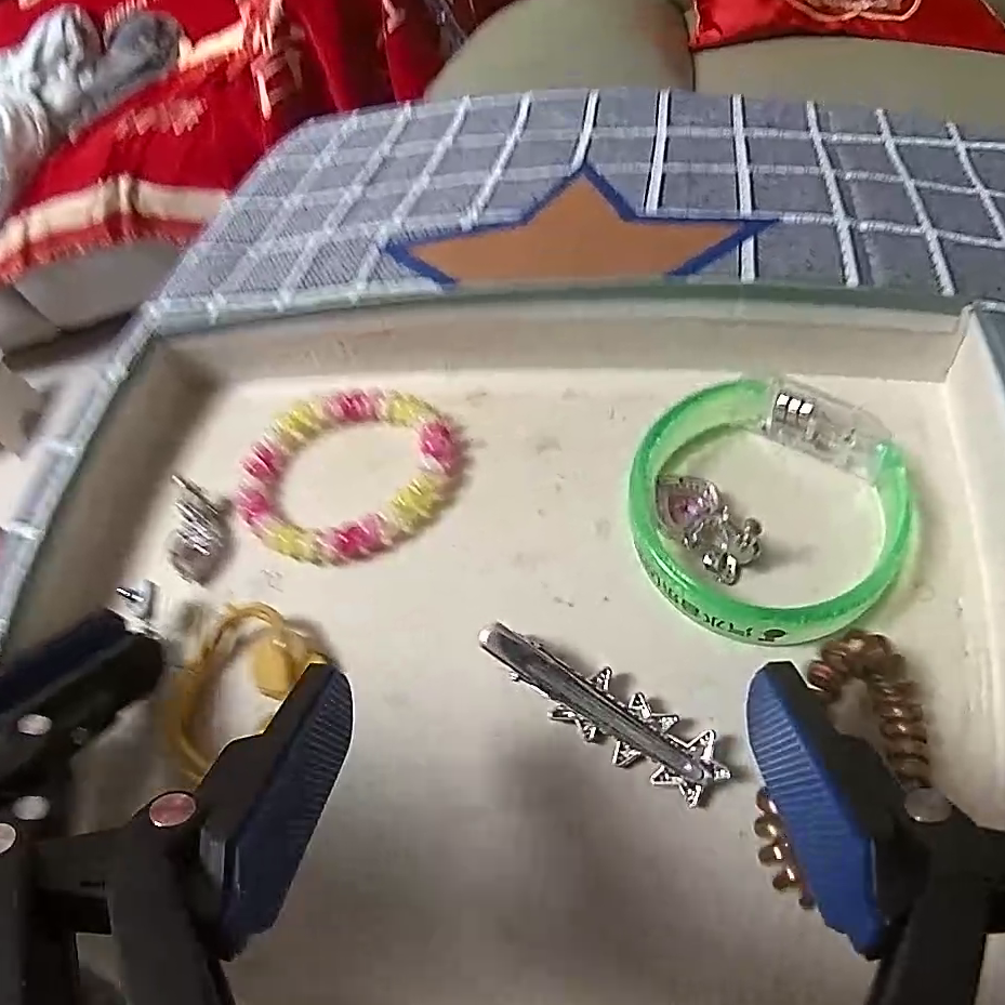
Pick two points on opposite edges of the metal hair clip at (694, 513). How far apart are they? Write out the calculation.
Physical size ≈ 3.2 cm
Edge pixels: (657, 482), (751, 562)
Size in pixels = √((751 - 657)² + (562 - 482)²) = 123 px
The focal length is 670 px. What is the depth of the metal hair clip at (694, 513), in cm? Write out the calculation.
Depth = focal length · physical size / size in pixels = 670 · 3.2 / 123 = 17.4 cm
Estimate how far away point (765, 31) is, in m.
0.560
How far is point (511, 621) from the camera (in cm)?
16.7
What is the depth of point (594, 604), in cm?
16.6
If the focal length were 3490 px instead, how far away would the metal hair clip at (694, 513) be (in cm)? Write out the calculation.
Depth = focal length · physical size / size in pixels = 3490 · 3.2 / 123 = 90.8 cm
